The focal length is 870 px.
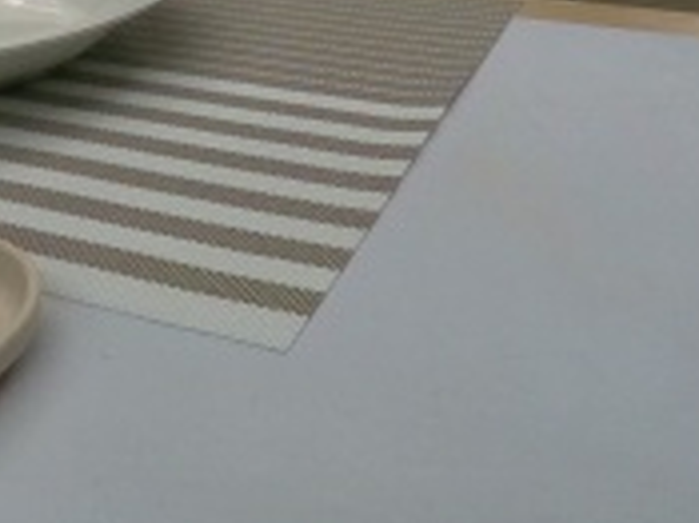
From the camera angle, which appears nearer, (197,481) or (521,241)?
(197,481)

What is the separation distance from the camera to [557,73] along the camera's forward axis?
1.202 feet

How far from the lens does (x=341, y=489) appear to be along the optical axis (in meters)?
0.180

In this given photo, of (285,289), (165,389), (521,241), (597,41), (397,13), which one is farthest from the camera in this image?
(397,13)

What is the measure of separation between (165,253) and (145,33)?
0.625ft

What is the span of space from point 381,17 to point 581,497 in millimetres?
304

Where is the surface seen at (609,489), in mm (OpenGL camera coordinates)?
(54, -47, -179)

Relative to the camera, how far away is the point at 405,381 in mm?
208

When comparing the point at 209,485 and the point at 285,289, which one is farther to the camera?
the point at 285,289

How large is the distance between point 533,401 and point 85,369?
0.109 m

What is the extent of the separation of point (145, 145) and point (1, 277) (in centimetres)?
9.8

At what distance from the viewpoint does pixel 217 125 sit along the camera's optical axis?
32.6 cm

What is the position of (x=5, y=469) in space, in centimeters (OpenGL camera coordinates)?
(-7.5, -4.5, -18.5)

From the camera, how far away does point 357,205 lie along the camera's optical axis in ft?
0.910

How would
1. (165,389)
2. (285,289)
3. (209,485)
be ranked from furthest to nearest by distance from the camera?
1. (285,289)
2. (165,389)
3. (209,485)

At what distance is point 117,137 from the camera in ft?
1.043

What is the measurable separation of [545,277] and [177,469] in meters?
0.116

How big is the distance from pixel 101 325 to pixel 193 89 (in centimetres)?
15.5

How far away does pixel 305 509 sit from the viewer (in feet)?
0.576

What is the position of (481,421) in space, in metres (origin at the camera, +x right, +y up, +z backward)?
(0.030, -0.036, -0.197)

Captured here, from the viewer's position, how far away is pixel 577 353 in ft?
0.709

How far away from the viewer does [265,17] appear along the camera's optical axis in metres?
0.430
